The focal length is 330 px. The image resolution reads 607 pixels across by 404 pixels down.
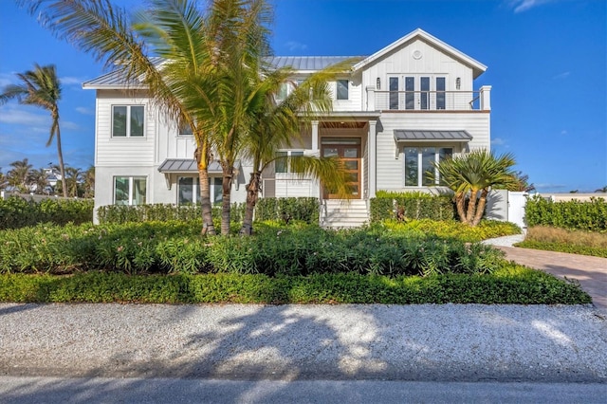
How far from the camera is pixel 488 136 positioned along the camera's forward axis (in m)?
14.7

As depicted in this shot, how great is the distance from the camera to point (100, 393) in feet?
9.46

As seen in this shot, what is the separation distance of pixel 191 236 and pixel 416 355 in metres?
5.27

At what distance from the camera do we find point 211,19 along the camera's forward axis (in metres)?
6.83

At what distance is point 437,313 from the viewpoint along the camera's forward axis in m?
4.57

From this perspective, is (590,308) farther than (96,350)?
Yes

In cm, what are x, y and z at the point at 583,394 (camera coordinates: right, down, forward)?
(240, 165, 284)

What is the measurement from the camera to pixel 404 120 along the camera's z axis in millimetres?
14969

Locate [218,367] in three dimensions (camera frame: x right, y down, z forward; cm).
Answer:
(-84, 163, 328)

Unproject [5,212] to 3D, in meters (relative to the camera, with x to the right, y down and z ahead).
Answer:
(-10.27, 0.38, 11.45)

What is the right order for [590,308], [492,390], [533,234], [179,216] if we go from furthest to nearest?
[179,216], [533,234], [590,308], [492,390]

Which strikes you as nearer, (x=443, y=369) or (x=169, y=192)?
(x=443, y=369)

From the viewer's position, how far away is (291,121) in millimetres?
7410

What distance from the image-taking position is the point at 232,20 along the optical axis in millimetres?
6879

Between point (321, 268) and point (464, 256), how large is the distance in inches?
99.3

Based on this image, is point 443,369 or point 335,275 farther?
point 335,275

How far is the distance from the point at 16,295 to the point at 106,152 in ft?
37.6

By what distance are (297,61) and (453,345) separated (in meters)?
18.1

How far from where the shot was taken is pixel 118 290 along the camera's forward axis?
504 centimetres

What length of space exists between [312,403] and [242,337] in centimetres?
141

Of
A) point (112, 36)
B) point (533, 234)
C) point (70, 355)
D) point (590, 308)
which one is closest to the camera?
point (70, 355)

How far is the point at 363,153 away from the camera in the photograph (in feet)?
52.7

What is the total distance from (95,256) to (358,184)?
41.0ft
